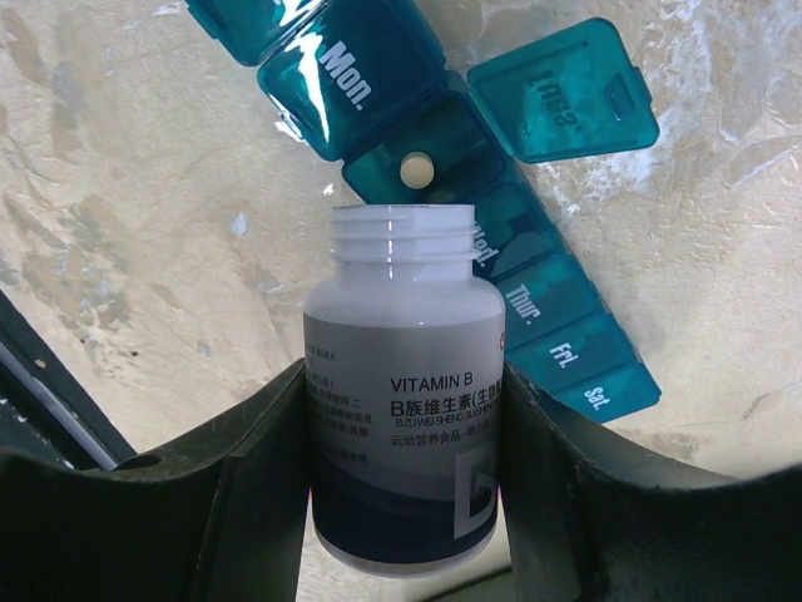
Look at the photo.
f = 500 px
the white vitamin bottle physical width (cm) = 4.4
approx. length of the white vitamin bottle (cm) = 8.4
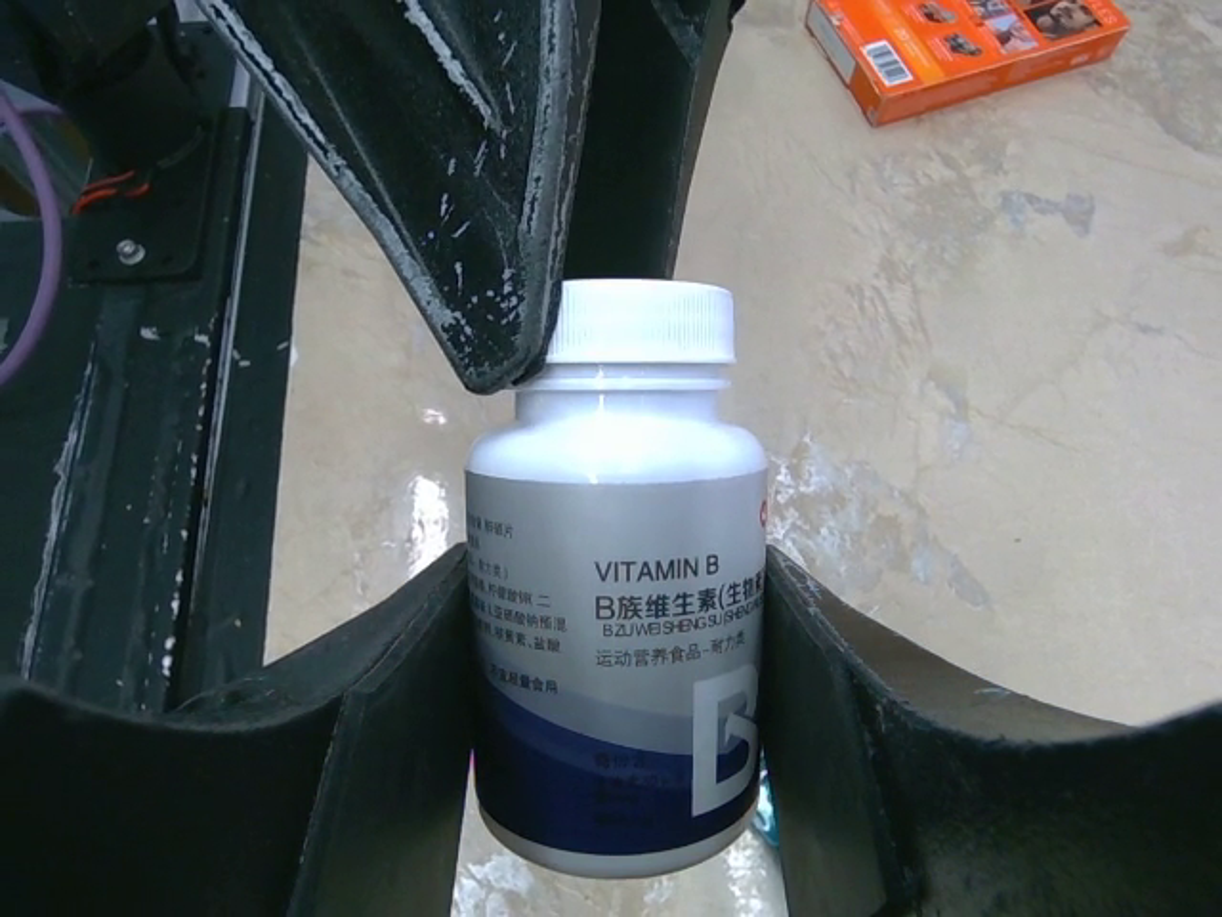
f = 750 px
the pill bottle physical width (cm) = 4.5
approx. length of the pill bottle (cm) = 8.7
